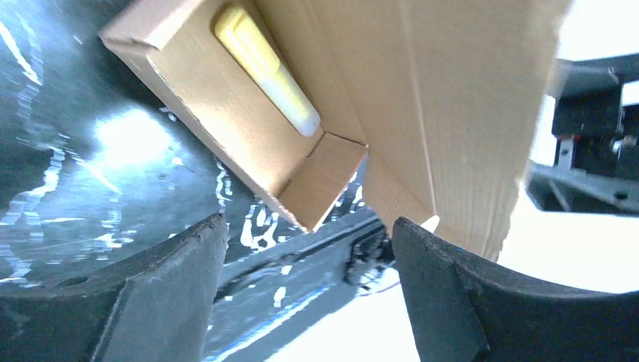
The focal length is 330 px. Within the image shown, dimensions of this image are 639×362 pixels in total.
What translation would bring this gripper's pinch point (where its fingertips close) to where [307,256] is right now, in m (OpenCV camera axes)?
(-0.005, 0.065, 0.224)

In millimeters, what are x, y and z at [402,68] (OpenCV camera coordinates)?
(37, -49, 136)

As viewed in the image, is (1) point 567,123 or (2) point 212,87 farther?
(1) point 567,123

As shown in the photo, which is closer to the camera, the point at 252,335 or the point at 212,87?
the point at 212,87

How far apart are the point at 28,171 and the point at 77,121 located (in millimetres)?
32

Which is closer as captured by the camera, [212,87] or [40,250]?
[40,250]

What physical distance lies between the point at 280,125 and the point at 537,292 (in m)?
0.227

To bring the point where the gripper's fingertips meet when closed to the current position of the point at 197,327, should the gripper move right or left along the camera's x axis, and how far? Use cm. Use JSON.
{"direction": "left", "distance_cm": 3.8}

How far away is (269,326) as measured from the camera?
357 mm

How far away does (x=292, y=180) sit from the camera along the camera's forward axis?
0.970ft

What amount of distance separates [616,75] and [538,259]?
19.05 inches

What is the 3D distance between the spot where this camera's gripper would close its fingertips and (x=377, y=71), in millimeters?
80

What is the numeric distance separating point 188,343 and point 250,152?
0.166m

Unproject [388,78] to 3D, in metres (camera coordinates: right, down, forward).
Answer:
(0.035, -0.050, 0.153)

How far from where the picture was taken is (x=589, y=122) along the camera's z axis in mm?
289

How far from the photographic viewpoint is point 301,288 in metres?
0.387

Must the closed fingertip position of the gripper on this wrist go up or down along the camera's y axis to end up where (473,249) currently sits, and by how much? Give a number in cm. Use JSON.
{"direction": "down", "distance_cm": 2.3}

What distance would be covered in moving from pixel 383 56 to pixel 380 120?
5.9cm

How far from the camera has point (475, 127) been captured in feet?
0.408

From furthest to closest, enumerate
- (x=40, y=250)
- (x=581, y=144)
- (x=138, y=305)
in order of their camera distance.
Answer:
(x=581, y=144), (x=40, y=250), (x=138, y=305)

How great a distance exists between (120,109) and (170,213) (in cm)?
7.5

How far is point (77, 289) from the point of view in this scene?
0.212 ft

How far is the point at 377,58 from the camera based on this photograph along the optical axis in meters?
0.148

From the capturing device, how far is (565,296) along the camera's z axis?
5.0cm

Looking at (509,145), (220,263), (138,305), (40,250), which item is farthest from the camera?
(40,250)

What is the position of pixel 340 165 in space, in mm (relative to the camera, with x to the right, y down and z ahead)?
(24, -16, 283)

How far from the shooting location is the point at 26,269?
165mm
